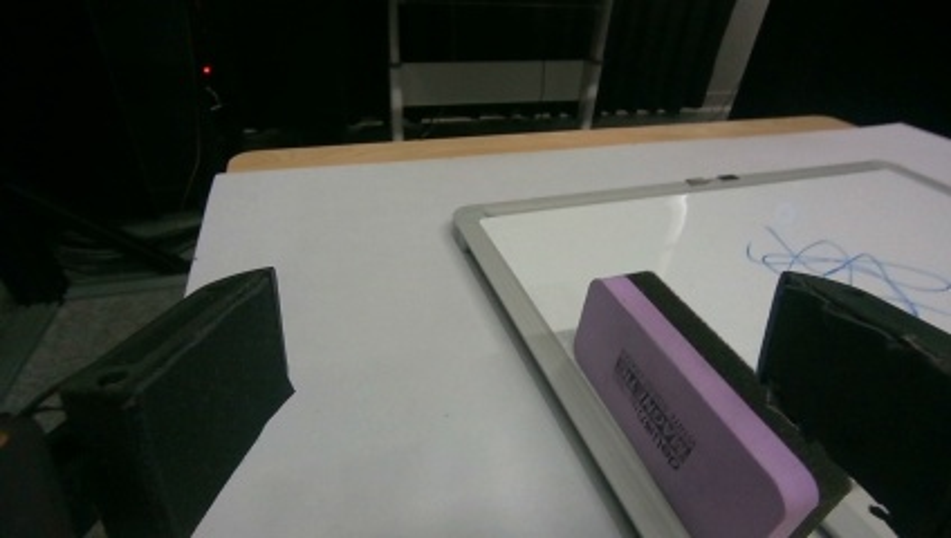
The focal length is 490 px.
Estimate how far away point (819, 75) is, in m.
1.194
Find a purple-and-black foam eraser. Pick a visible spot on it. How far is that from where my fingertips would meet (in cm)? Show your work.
Where the fingertips would meet: pixel (517, 301), depth ≈ 11.4 cm
Purple-and-black foam eraser: pixel (750, 483), depth ≈ 14.4 cm
Ahead = object depth - fingertip depth = 14.4 - 11.4 = 3.0 cm
Right of the fingertips ≈ 7.2 cm
Down from the fingertips ≈ 5.6 cm
Total distance = √(ahead² + right² + down²) = √(3.0² + 7.2² + 5.6²) = 9.6 cm
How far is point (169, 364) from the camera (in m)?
0.060
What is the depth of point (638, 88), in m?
2.333
